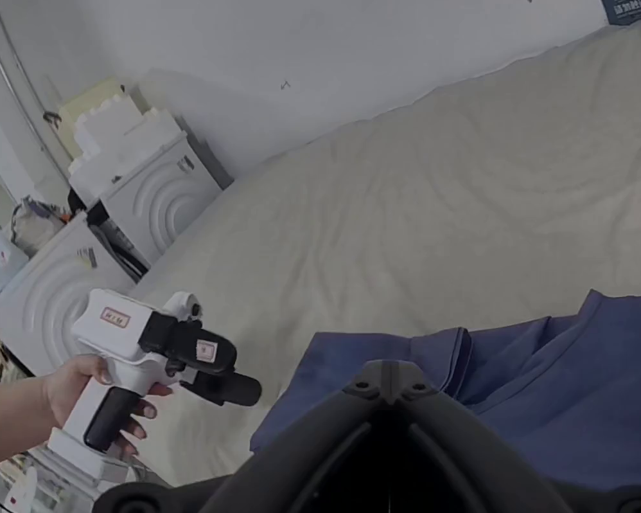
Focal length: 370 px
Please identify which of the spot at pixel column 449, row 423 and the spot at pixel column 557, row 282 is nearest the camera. The spot at pixel column 449, row 423.
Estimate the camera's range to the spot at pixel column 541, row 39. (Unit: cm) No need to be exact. 84 centimeters.
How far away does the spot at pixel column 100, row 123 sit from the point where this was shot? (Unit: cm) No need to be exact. 137 centimeters.
